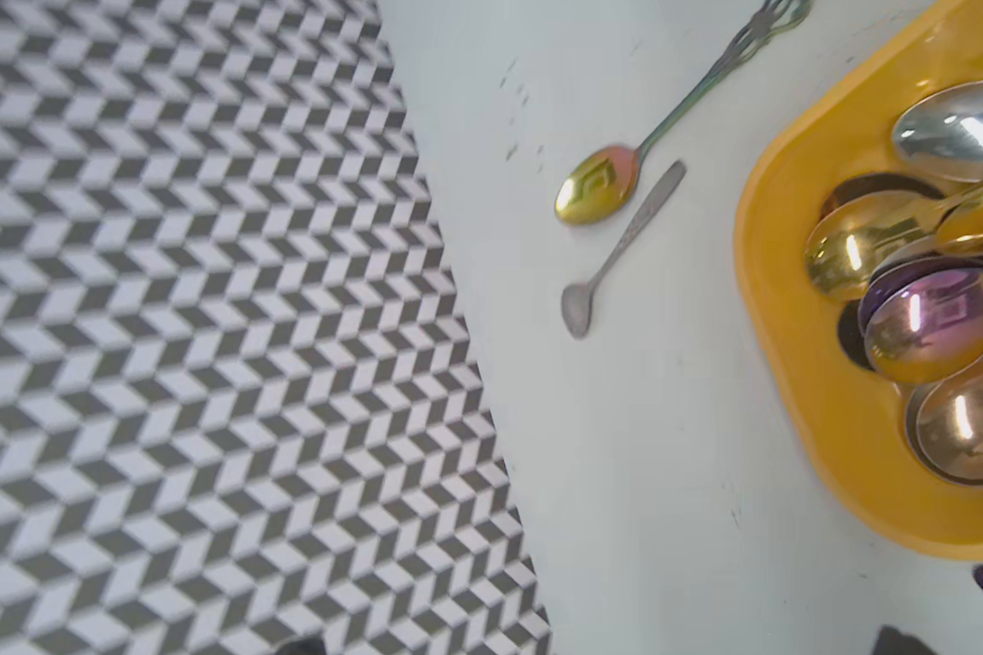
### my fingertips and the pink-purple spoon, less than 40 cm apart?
Yes

